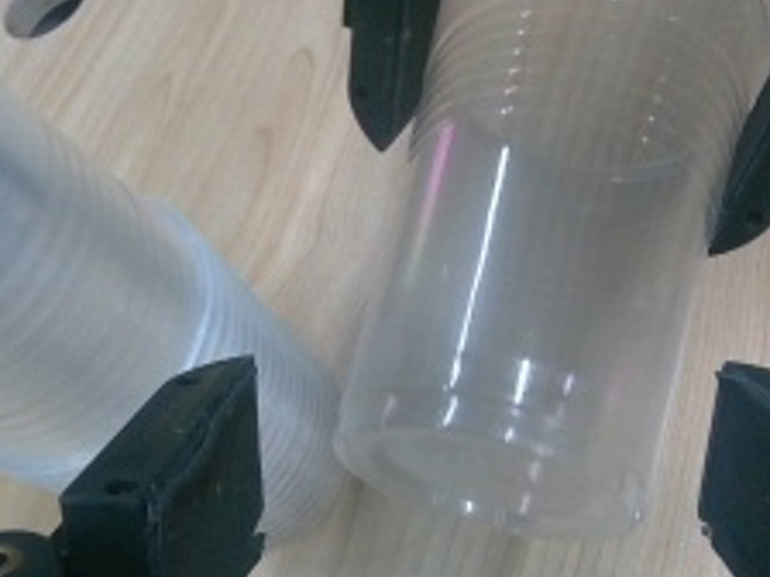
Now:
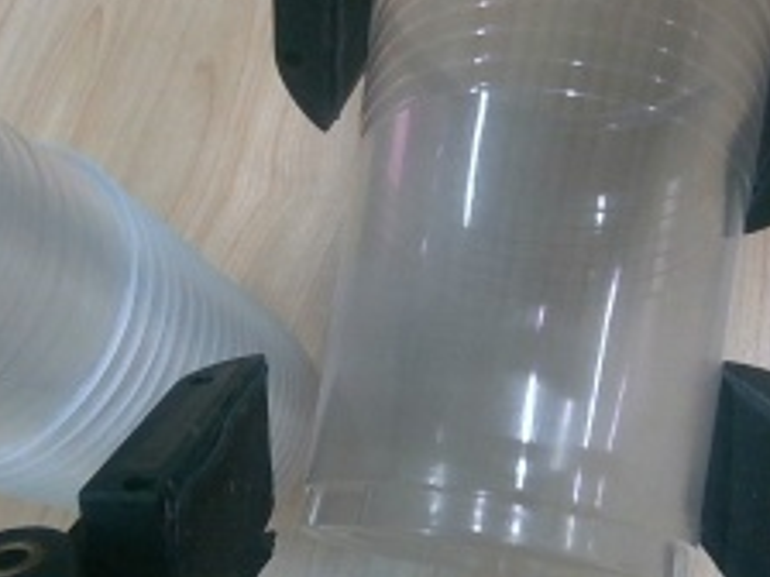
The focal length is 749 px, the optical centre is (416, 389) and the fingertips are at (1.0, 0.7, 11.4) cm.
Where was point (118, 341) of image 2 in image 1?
[190, 362]
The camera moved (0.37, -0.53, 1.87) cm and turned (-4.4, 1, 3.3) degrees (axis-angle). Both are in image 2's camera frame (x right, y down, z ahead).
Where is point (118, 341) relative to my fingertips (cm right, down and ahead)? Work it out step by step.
Same point in image 1: (190, 362)
Lens distortion: small
With the camera's turn undone = (190, 362) rotated by (4.4, -1, -3.3) degrees = (172, 317)
Parallax in x = 172 - 118 = 54 px
Pixels from centre = 172 - 416 = -244 px
Depth = (focal length * move right - pixels from centre * move ahead) / parallax = (749 * 0.37 - (-244) * 1.87) / 54 = (277.13 - (-456.28)) / 54 = 733.41 / 54 = 13.6 cm
Right of the camera = (x - centre x) * depth / focal length = (118 - 416) * 13.6 / 749 = -5.4 cm
Down from the camera = (y - centre y) * depth / focal length = (341 - 389) * 13.6 / 749 = -0.9 cm
From the fingertips = (right, down, depth) - fingertips = (-5.4, -0.9, 13.6) - (1.0, 0.7, 11.4) = (-6.4, -1.6, 2.2) cm
Is that point where the fingertips would close? no
